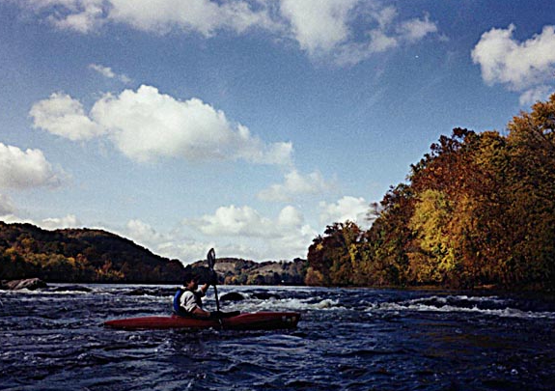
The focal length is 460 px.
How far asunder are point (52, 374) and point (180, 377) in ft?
6.11

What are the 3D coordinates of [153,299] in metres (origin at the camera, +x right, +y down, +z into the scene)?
(-6.88, 5.81, 25.33)

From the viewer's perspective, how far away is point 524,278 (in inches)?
1116

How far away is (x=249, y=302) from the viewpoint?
2326 cm

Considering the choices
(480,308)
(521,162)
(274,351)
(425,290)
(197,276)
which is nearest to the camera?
(274,351)

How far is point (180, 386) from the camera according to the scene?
5999mm

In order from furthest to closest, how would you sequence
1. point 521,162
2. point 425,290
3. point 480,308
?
point 425,290
point 521,162
point 480,308

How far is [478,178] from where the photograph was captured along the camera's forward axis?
29754 millimetres

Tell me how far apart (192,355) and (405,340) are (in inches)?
186

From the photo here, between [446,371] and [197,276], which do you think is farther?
[197,276]

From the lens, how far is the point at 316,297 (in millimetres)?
26445

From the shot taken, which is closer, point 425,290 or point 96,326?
point 96,326

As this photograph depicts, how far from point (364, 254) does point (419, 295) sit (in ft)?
104

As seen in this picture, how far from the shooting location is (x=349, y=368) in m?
7.14

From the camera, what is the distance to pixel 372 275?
53.2 metres

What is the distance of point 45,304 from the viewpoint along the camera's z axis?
1970 cm

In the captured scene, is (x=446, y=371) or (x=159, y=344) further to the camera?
(x=159, y=344)

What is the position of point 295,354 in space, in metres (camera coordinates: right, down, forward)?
(0.34, 2.94, 8.38)

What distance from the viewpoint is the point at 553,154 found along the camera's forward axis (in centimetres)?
2628

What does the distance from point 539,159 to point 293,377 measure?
85.0ft

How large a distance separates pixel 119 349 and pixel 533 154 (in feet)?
87.3

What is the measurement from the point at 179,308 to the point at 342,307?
9.39 meters

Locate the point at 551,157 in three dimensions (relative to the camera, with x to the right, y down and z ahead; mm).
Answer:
(15846, -2171, 26355)
